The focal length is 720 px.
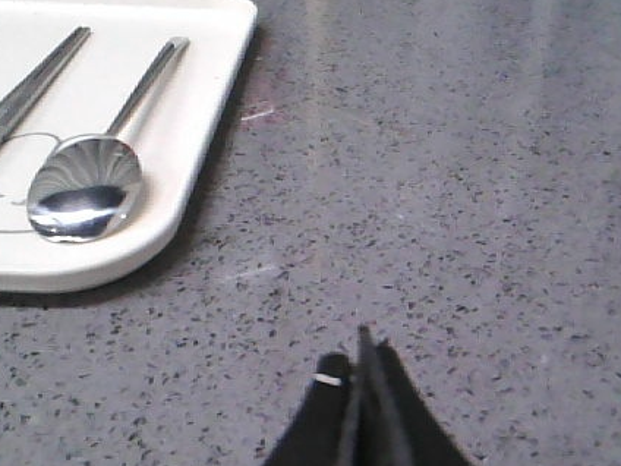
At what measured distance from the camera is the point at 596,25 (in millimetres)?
423

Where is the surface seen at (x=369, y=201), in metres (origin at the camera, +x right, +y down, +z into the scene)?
(0.022, -0.012, 0.264)

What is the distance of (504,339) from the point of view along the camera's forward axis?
205 millimetres

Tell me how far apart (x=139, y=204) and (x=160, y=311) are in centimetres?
5.9

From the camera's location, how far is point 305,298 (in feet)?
0.721

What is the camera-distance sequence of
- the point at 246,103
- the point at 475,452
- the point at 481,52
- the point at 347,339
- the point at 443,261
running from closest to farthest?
the point at 475,452 < the point at 347,339 < the point at 443,261 < the point at 246,103 < the point at 481,52

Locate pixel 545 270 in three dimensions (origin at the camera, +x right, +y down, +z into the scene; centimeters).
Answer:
(7.6, 1.2, 23.0)

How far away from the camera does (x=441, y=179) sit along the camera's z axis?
0.907 ft

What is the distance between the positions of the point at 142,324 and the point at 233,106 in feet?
0.481

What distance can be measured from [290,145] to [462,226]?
3.35 inches

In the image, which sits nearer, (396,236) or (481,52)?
(396,236)

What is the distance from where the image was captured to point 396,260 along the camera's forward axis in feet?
0.771

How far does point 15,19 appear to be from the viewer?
41.3 centimetres

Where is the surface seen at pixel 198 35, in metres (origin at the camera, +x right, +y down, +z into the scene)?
(-0.062, -0.109, 0.399)

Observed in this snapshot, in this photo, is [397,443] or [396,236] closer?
[397,443]

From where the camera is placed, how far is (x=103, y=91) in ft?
1.109

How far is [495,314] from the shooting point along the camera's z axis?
21.4 cm

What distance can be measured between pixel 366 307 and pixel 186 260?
62mm

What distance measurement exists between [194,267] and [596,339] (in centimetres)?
12.4

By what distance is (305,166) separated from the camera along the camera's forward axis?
11.22 inches

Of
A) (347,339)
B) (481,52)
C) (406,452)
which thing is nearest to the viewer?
(406,452)

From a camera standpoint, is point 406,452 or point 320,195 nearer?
point 406,452

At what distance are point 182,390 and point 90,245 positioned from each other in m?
0.073
